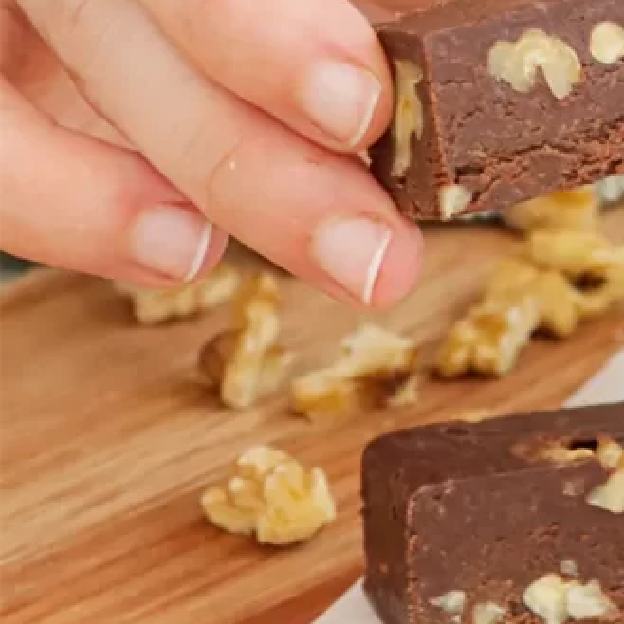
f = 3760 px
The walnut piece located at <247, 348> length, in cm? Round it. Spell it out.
Two centimetres

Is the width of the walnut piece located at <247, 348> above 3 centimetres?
No

